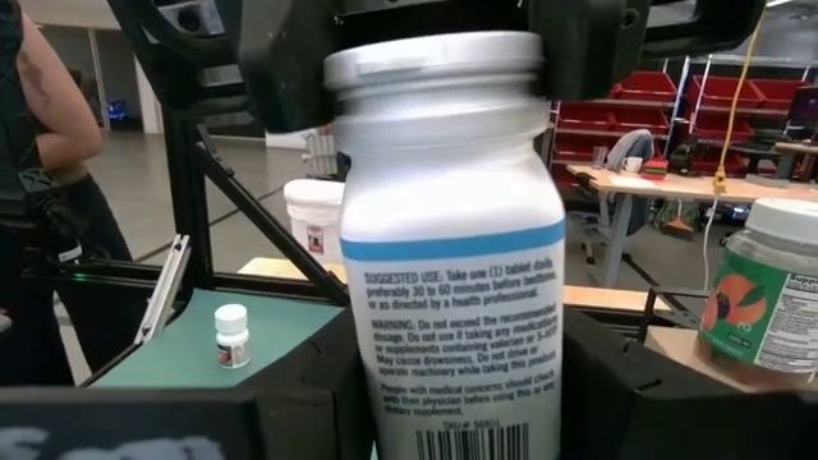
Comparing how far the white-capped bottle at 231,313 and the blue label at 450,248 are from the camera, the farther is the white-capped bottle.
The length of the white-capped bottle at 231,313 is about 0.073 m.
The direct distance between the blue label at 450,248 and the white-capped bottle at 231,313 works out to 0.463 m.
